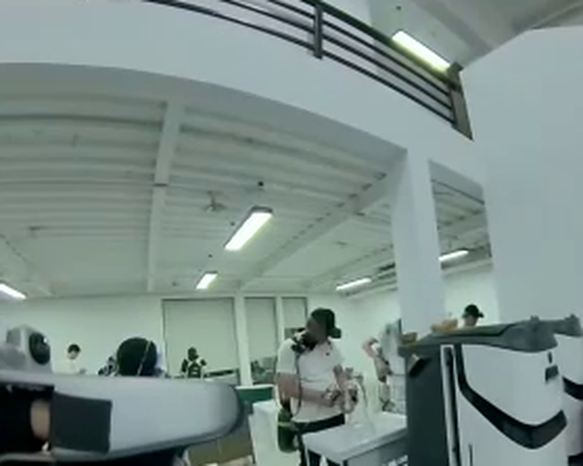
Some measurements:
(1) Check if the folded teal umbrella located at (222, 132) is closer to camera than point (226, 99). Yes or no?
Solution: I don't see the folded teal umbrella anywhere in the frame.
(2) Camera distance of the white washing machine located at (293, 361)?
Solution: I can't spot any white washing machine.
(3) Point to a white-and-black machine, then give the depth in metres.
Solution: (510, 414), 0.80 m
